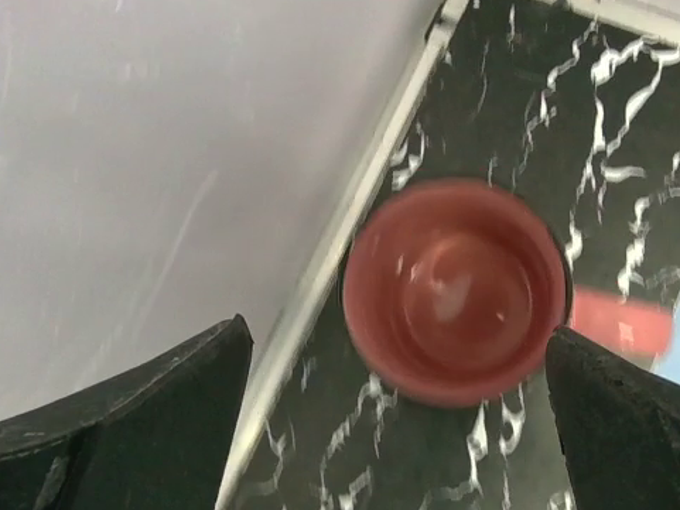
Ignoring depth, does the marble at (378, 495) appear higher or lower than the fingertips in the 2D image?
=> The marble at (378, 495) is lower in the 2D image.
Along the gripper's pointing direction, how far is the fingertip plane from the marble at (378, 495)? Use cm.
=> The marble at (378, 495): 2.1 cm.
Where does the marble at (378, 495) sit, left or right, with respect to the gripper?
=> From what I can see, left.
